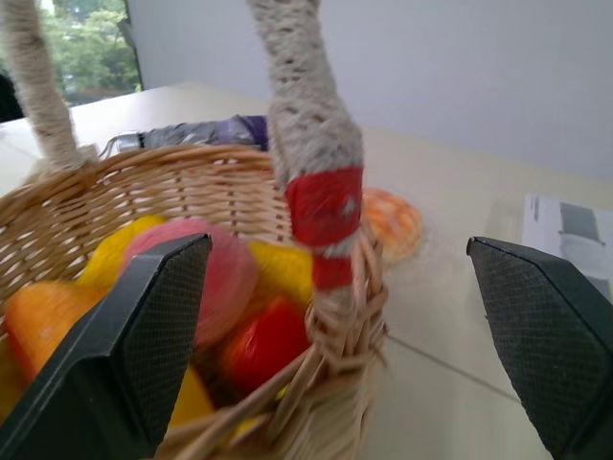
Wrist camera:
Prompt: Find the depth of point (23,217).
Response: 204 mm or so.

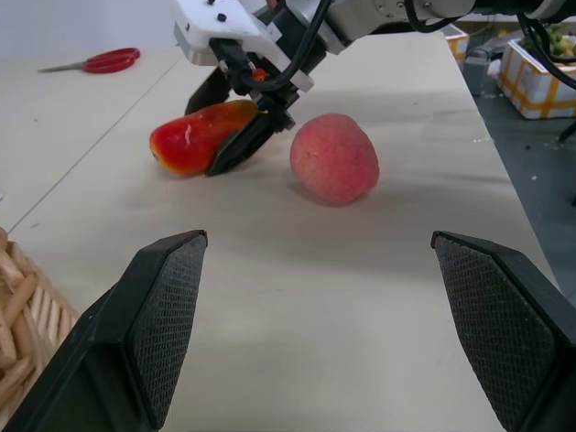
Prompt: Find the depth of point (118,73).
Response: 534 mm or so.

